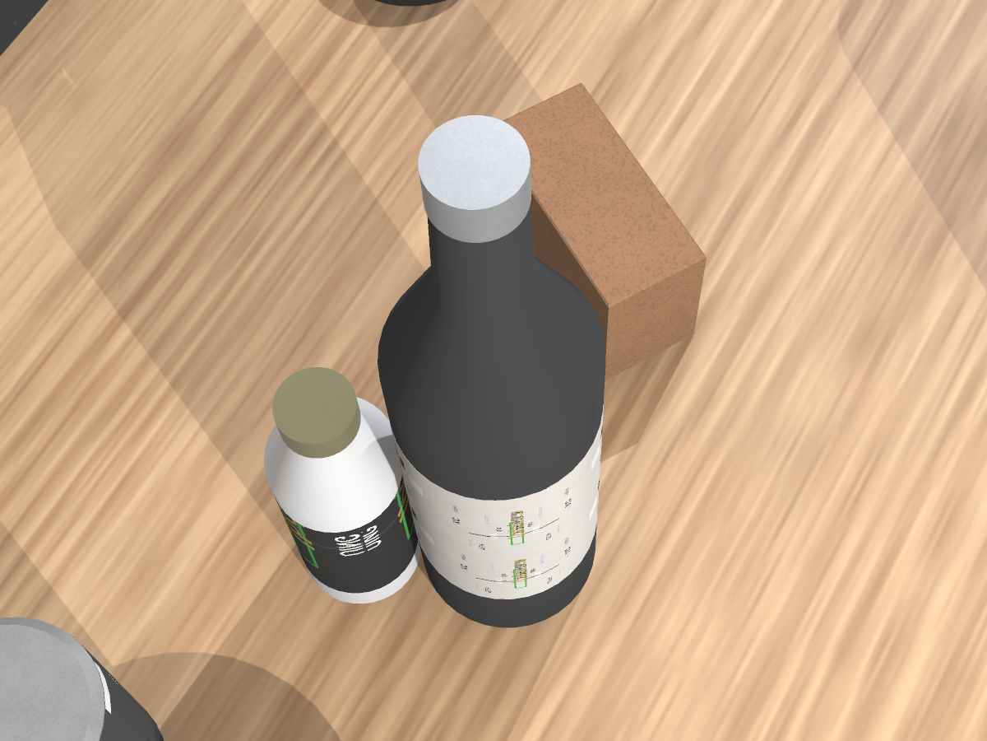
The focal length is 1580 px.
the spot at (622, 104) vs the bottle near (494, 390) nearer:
bottle near (494, 390)
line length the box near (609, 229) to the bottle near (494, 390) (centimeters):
20.4
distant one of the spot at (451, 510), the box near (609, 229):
box near (609, 229)
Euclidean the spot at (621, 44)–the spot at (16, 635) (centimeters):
42.6
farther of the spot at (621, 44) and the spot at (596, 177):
spot at (621, 44)
